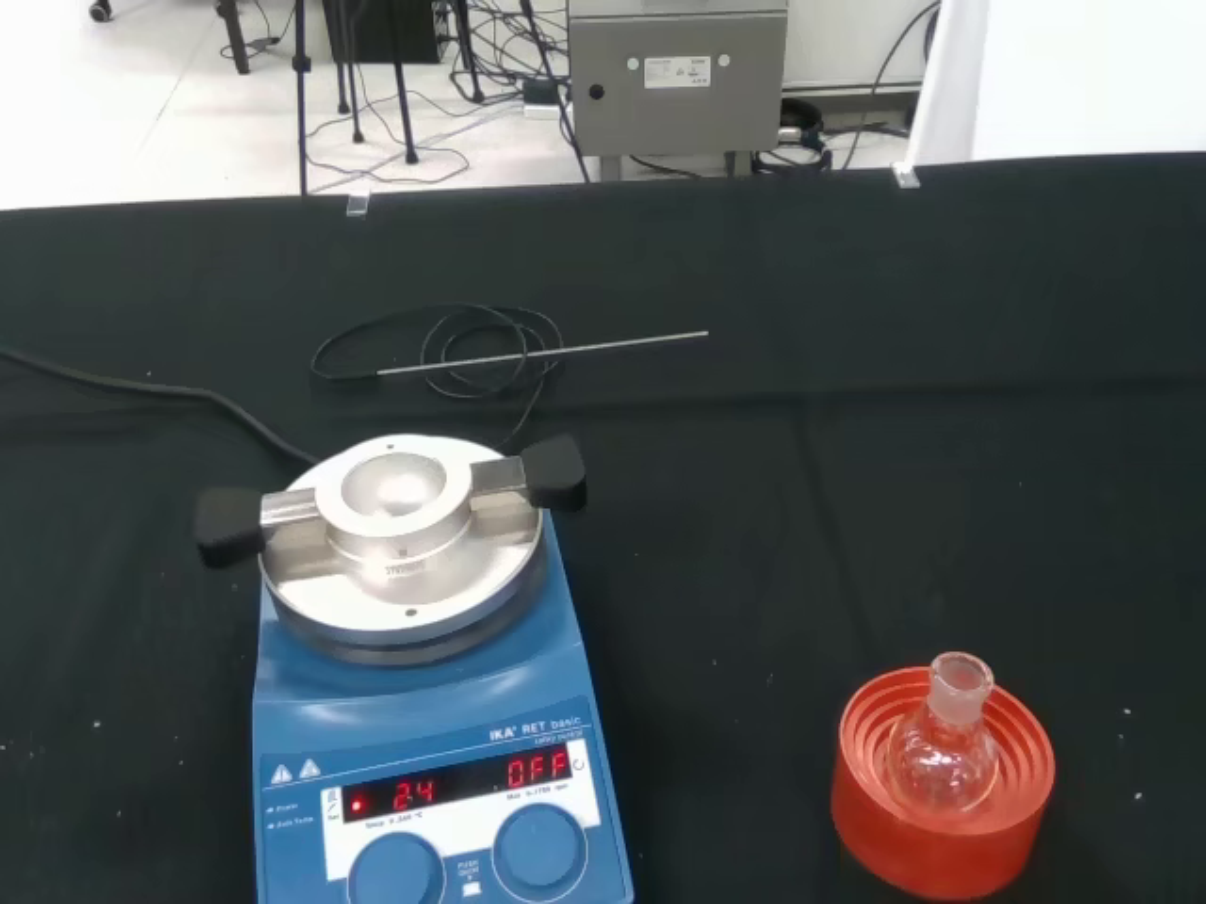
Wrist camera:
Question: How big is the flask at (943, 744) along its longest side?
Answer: I'd guess 74 mm.

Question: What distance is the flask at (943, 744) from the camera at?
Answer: 516 mm.

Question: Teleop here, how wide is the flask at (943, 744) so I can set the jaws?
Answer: I'd say 43 mm.

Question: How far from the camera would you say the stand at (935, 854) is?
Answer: Looks like 503 mm.

